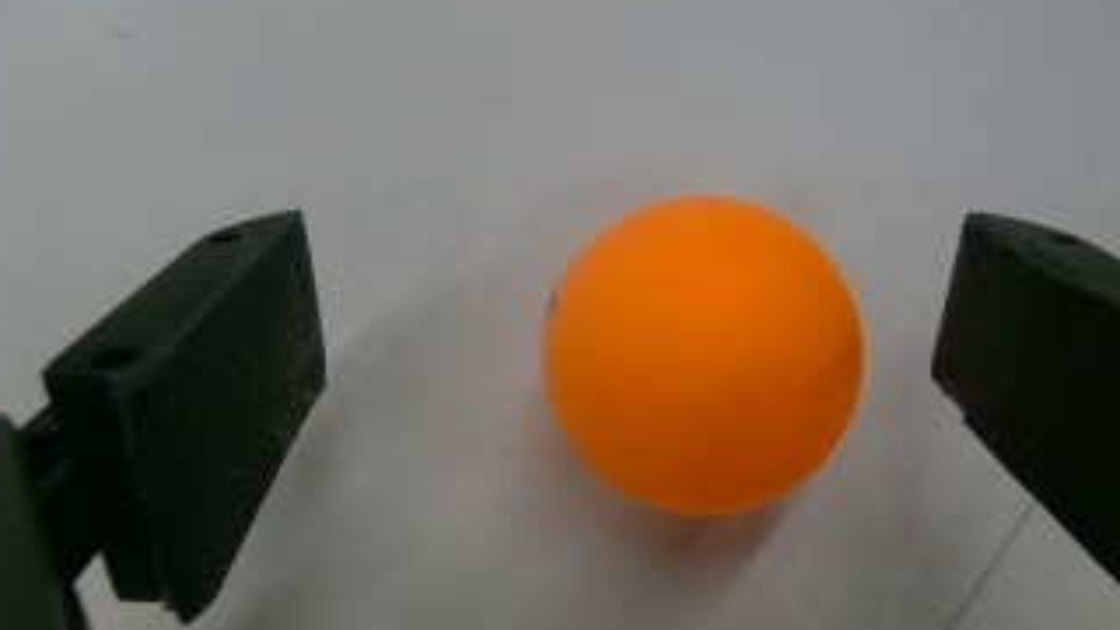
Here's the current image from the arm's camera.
the orange ball width:
37 millimeters.
viewer distance to the orange ball:
80 millimeters.
